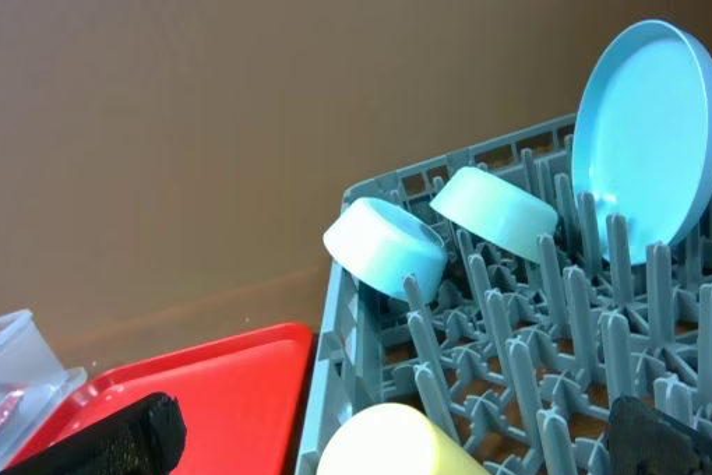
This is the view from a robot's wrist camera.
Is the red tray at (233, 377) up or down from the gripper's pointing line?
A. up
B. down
B.

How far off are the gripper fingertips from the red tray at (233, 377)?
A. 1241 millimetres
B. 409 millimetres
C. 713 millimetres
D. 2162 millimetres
B.

